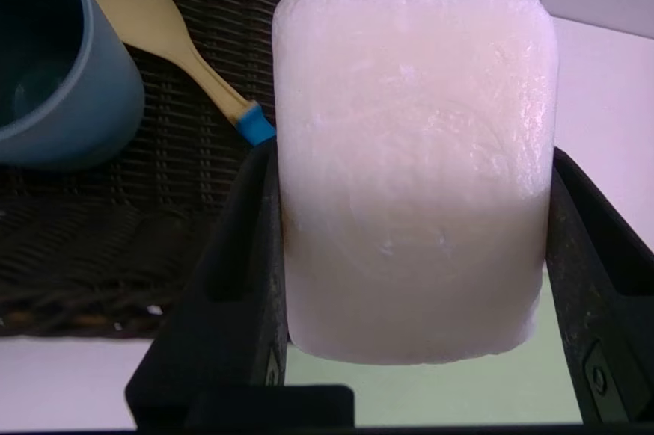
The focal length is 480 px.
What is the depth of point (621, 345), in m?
0.078
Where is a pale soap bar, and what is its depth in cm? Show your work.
Pixel: (415, 60)
Opposite edges: (280, 175), (551, 167)
Size in pixels = sqrt((551 - 280)^2 + (175 - 167)^2) = 271 px
True size: about 6.2 cm
Depth = focal length * true size / size in pixels = 480 * 6.2 / 271 = 11.0 cm
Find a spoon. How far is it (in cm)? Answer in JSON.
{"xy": [139, 10], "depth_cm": 24.2}
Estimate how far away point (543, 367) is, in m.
0.284
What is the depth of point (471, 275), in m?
0.112
